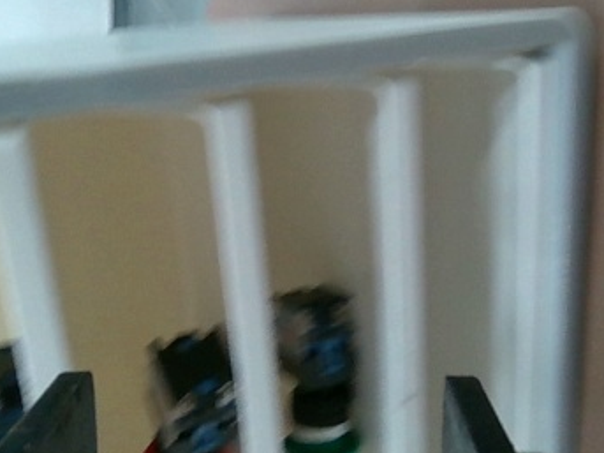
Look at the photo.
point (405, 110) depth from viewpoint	24 centimeters
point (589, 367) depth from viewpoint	31 centimeters
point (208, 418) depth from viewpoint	27 centimeters
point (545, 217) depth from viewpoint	29 centimeters
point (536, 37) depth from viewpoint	25 centimeters
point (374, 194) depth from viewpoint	27 centimeters
